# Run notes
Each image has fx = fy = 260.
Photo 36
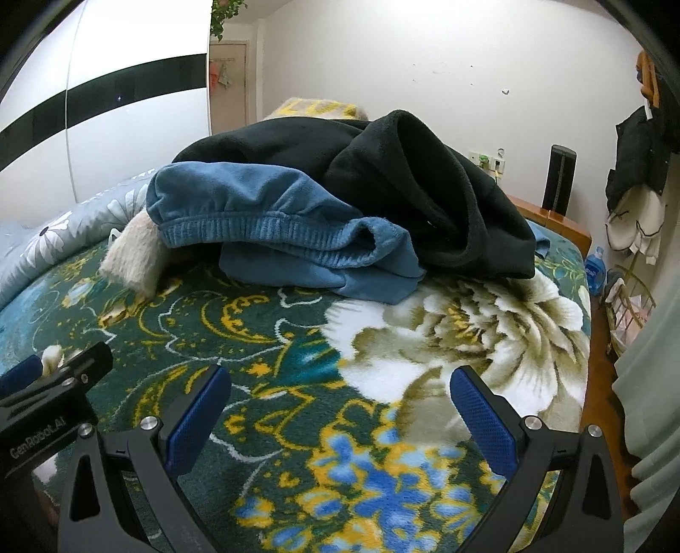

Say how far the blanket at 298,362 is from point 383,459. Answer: 8 centimeters
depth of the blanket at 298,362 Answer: 16 centimeters
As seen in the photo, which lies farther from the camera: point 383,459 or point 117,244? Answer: point 117,244
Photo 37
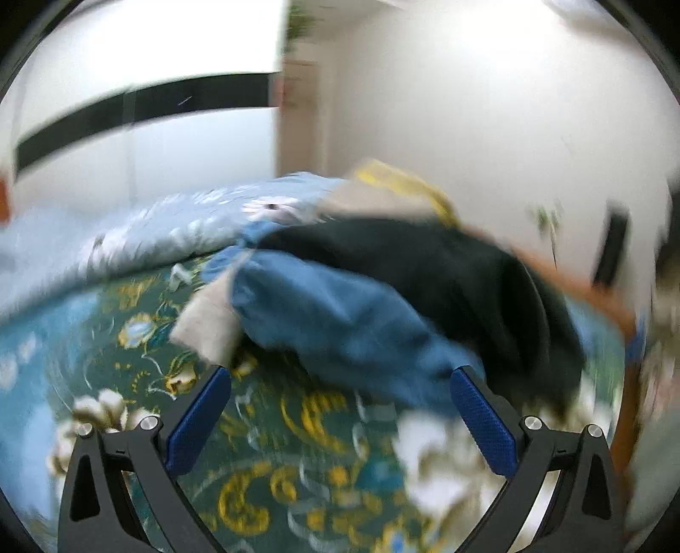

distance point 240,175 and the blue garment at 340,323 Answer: 167 centimeters
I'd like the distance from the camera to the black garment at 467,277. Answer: 19 centimeters
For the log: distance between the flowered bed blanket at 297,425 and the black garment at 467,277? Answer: 18 centimeters
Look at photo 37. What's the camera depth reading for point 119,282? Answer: 42 centimeters
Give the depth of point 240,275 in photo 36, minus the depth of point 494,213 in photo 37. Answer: -126 centimeters
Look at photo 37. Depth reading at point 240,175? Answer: 151 centimeters
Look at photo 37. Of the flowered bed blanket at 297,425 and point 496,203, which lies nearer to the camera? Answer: the flowered bed blanket at 297,425
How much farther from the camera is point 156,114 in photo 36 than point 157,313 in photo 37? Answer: 69 centimeters
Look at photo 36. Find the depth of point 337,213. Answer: 20 centimeters
